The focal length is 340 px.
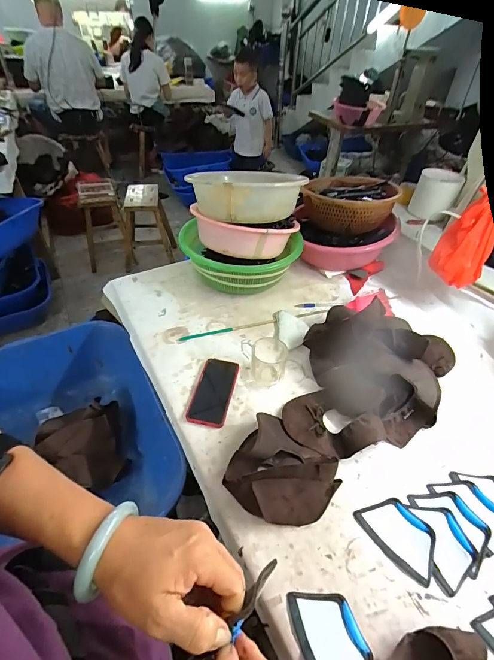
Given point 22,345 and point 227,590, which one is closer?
point 227,590

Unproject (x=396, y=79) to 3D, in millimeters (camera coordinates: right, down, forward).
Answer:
(919, -1531, 2076)

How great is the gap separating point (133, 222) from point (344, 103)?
58.70 inches

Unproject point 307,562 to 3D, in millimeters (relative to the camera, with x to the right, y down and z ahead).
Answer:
(89, 343, 500)

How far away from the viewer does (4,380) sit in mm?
881

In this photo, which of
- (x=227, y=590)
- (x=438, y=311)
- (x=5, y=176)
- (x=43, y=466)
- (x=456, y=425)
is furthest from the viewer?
(x=5, y=176)

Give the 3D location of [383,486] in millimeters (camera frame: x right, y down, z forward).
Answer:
(234, 269, 583)

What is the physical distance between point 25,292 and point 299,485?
5.513 feet

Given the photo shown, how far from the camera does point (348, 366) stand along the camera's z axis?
683 mm

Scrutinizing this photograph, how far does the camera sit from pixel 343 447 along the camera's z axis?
61.3cm

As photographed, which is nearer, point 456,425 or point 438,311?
point 456,425

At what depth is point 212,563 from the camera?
10.08 inches

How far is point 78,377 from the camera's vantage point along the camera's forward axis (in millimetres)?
963

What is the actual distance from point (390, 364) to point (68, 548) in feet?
1.99

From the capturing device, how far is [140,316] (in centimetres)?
87.6

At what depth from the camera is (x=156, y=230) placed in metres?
2.39

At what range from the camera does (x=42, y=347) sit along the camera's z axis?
88.5 cm

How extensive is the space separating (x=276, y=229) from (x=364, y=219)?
0.27 m

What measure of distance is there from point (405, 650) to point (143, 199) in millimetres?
2062

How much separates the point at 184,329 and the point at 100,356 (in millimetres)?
306

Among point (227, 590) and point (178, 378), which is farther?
point (178, 378)

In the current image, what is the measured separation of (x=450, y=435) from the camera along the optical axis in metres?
0.65

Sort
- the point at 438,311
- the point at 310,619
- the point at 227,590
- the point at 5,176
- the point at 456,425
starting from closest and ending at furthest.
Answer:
1. the point at 227,590
2. the point at 310,619
3. the point at 456,425
4. the point at 438,311
5. the point at 5,176
